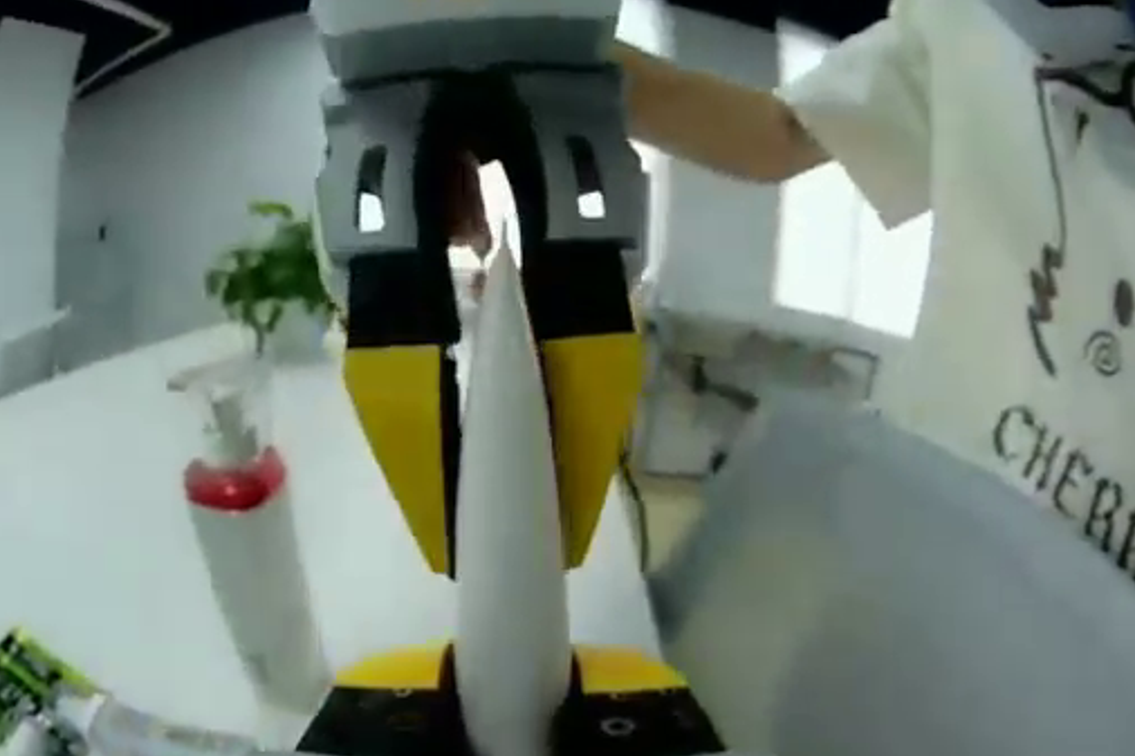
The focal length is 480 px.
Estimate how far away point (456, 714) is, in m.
0.082
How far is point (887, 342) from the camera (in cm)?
226.5
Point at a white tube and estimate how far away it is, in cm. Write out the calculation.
Pixel: (512, 564)
Endpoints: (457, 566), (562, 564)
Span in the image = sqrt((562 - 457)^2 + (566 - 564)^2) = 105 px
Real span ≈ 1.9 cm
Distance from the camera = focal length * real span / span in the image = 480 * 1.9 / 105 = 8.7 cm
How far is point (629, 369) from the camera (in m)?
0.093
